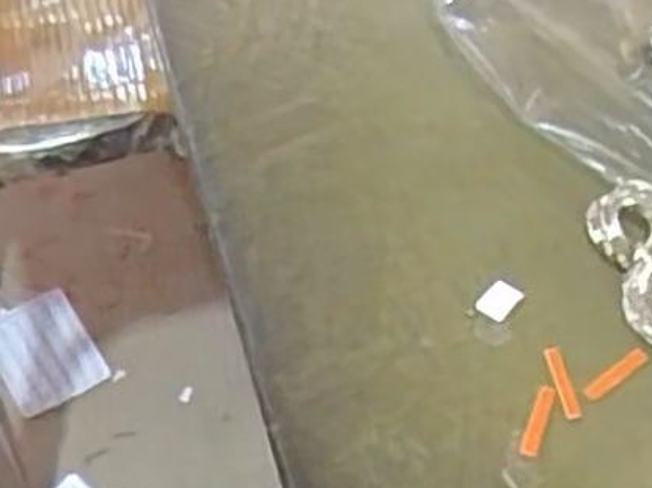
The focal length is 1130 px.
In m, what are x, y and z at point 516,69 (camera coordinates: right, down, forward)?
(0.060, -0.055, 0.355)

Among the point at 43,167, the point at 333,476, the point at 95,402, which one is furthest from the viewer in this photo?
the point at 95,402

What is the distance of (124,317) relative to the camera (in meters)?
1.21

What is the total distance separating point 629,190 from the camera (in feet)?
1.07

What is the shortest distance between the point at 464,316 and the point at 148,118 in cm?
41.9

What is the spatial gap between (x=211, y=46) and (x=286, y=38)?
2.7 cm

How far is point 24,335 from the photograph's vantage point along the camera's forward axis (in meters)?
1.12

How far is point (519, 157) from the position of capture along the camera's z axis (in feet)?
1.16

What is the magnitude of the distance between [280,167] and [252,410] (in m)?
0.76

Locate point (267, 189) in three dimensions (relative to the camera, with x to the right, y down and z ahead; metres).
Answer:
(-0.018, -0.017, 0.346)

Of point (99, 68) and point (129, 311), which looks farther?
point (129, 311)

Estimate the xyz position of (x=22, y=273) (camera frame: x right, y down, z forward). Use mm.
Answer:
(-324, 32, 1207)

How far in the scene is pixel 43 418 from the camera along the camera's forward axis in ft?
3.60

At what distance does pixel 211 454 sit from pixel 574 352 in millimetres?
792

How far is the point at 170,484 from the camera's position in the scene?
1.04m

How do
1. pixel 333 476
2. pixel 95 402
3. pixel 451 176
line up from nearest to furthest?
pixel 333 476 < pixel 451 176 < pixel 95 402

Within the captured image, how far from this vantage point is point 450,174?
1.154ft

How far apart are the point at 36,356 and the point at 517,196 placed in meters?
0.86

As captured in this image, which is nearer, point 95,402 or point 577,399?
point 577,399

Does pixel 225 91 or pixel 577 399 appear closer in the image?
pixel 577 399

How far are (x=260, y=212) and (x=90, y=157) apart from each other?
0.38 m

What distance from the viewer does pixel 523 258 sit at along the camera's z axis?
0.33 meters

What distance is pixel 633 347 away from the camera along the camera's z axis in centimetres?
31.1
